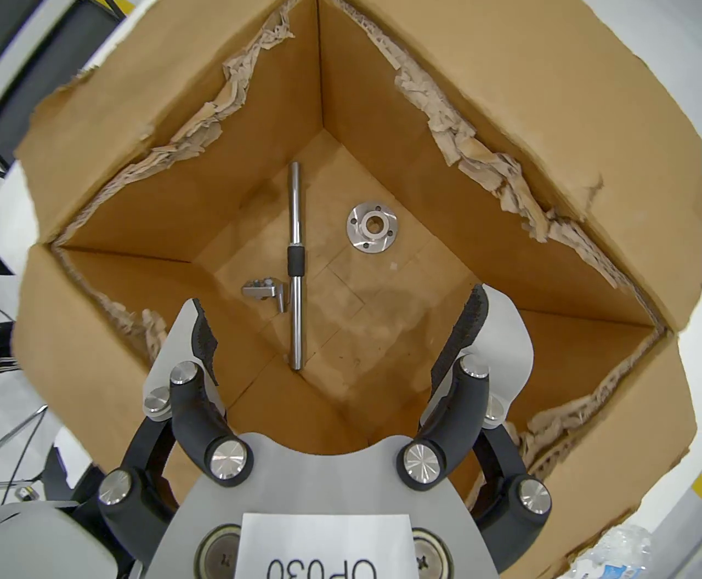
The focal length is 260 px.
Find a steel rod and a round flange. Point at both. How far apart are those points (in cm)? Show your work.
Steel rod: pixel (297, 265), depth ≈ 28.6 cm
Round flange: pixel (372, 227), depth ≈ 29.6 cm
Offset in the image plane ≈ 9.4 cm
Depth offset = 29.6 - 28.6 = 1.0 cm
Distance = sqrt(offset in the image plane^2 + depth offset^2) = sqrt(9.4^2 + 1.0^2) = 9.5 cm
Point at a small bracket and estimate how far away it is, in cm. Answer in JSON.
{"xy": [265, 290], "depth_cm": 28.4}
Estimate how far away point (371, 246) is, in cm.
29.3
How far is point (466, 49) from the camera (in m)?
0.14
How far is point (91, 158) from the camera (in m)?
0.15
